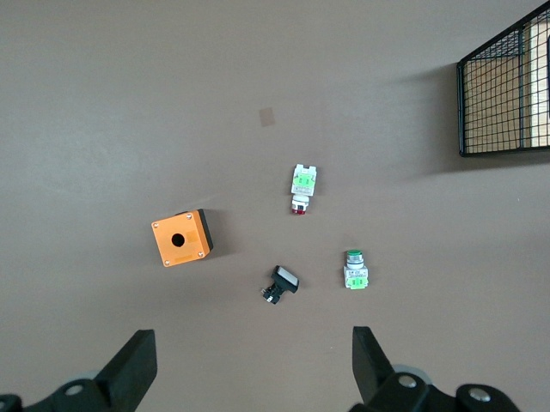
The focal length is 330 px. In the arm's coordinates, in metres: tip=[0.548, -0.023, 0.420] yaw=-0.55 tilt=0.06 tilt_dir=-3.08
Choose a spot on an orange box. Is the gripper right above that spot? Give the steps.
Orange box: at (182, 235)
Where the gripper would land: (285, 214)
Error right in the picture ≈ -0.162 m
Error up in the picture ≈ -0.022 m
Picture right, in the arm's axes = (cos(yaw), sin(yaw)) = (cos(-0.55), sin(-0.55)) = (0.853, -0.523)
Picture up, in the arm's axes = (-sin(yaw), cos(yaw)) = (0.523, 0.853)
Move = error right * picture right + error up * picture up = -0.162 * (0.853, -0.523) + (-0.022) * (0.523, 0.853) = (-0.150, 0.066) m
New position = tip + move = (0.548, -0.023) + (-0.150, 0.066) = (0.398, 0.043) m
Length of the move = sqrt((-0.150)^2 + 0.066^2) = 0.164 m
Lined up (within 0.02 m)? 0.164 >= 0.02, so no
